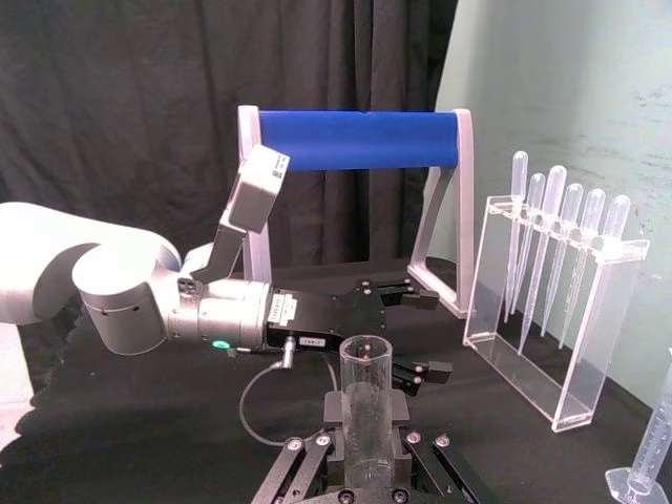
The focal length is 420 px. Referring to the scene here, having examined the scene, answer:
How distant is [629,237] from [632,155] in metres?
0.140

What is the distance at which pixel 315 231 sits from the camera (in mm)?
1099

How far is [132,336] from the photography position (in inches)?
12.86

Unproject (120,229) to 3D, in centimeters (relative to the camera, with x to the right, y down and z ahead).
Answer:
(-19.3, -2.6, 36.1)

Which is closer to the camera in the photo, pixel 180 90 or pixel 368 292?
pixel 368 292

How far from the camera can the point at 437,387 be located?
0.447 meters

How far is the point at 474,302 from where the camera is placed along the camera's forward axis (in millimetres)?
509

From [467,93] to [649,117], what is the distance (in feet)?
1.846

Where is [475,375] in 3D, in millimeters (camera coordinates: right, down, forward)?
(153, 133, 468)

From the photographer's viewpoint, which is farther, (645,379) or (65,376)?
(645,379)

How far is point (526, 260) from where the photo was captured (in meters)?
0.453

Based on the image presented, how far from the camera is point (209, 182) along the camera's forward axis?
3.679 ft

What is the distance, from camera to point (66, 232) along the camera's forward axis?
34.2cm

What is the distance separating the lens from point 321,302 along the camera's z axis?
1.138ft

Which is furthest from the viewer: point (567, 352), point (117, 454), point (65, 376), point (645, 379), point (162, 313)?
point (645, 379)

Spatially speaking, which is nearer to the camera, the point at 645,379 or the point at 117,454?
the point at 117,454

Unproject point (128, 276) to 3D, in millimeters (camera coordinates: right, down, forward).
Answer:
(-161, 14, 313)

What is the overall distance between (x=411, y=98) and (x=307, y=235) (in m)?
0.450

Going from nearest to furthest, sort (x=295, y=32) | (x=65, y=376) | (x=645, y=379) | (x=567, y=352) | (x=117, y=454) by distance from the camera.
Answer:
(x=117, y=454) < (x=65, y=376) < (x=567, y=352) < (x=645, y=379) < (x=295, y=32)

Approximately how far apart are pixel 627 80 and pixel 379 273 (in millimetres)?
531

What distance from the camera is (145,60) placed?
0.999 metres

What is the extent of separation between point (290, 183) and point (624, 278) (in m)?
0.853

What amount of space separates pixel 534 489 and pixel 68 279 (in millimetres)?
425
